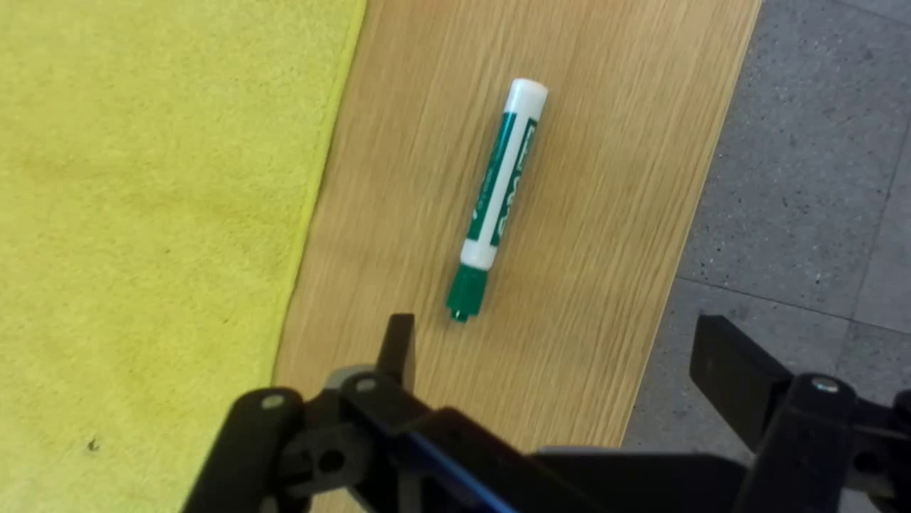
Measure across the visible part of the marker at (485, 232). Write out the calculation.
Real size ≈ 12.5 cm
Edges: (459, 321), (532, 80)
Size in the image = √((532 − 459)² + (321 − 80)²) = 252 px
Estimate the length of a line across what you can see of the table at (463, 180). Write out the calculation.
Real size ≈ 19.2 cm
Edges: (332, 146), (685, 238)
Size in the image = √((685 − 332)² + (238 − 146)²) = 365 px
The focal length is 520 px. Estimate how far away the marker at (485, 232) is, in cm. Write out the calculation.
Depth = focal length × real size ÷ size in the image = 520 × 12.5 ÷ 252 = 25.8 cm
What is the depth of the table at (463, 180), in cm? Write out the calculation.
Depth = focal length × real size ÷ size in the image = 520 × 19.2 ÷ 365 = 27.4 cm
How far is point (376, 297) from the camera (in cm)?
27.0
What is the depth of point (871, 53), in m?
1.114
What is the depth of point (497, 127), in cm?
26.8
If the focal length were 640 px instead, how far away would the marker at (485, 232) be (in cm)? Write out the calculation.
Depth = focal length × real size ÷ size in the image = 640 × 12.5 ÷ 252 = 31.7 cm
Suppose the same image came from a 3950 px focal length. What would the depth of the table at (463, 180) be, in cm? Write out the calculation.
Depth = focal length × real size ÷ size in the image = 3950 × 19.2 ÷ 365 = 207.8 cm
